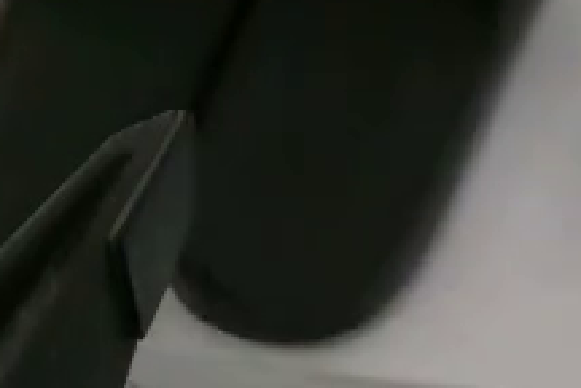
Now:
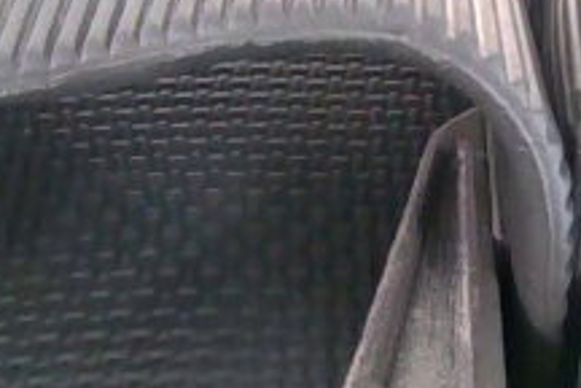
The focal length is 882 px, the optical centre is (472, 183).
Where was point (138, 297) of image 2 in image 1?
out of view
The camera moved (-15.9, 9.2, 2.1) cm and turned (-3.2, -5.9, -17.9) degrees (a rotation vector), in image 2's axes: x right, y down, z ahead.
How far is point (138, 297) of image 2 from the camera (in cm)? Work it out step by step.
In image 1: out of view, so can't triangulate
Depth ~ 14.1 cm
